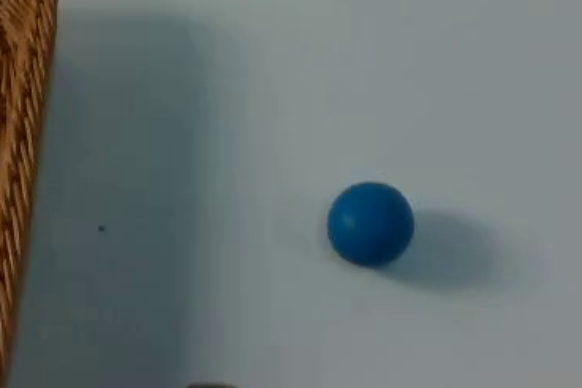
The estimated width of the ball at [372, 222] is 4.4 cm.
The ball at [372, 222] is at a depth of 47.7 cm.
